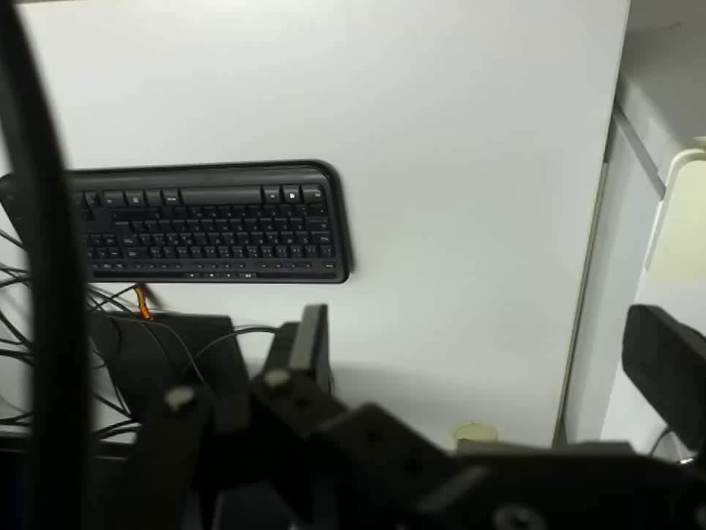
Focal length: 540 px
Out of the spot at pixel (576, 477) and the spot at pixel (217, 24), the one further from the camera is the spot at pixel (217, 24).
Of the spot at pixel (173, 449) and the spot at pixel (159, 385), the one nearer the lens is the spot at pixel (173, 449).
Comparing the spot at pixel (244, 249) and the spot at pixel (229, 341), the more distant object is the spot at pixel (229, 341).
The distance from the camera to the spot at pixel (340, 353) comes out to 78.8 centimeters.
As the crow flies, the spot at pixel (173, 449) to the spot at pixel (159, 385) is 85.4 centimeters.
A straight line from the spot at pixel (217, 24) to the spot at pixel (244, 249) would be 26.5 centimeters long.
